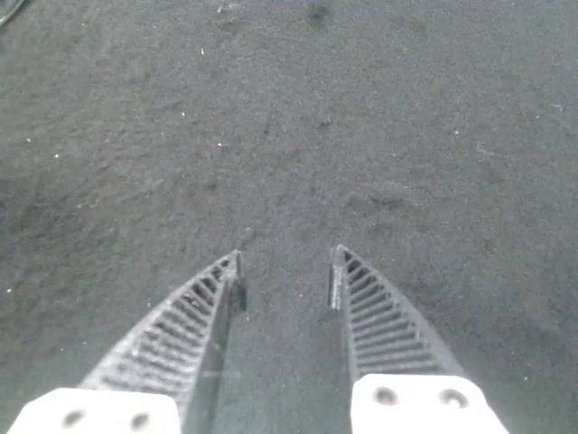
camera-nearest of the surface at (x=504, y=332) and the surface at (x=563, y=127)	the surface at (x=504, y=332)
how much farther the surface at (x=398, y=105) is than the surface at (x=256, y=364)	51 millimetres
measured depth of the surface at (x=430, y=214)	193 millimetres
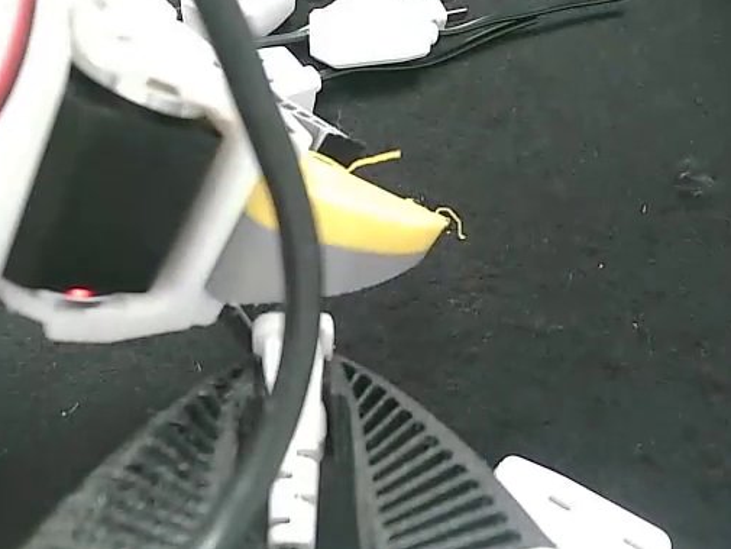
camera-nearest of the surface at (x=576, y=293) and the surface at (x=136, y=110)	the surface at (x=136, y=110)
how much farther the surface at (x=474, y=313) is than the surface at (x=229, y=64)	163 millimetres
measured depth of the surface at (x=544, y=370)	227 millimetres
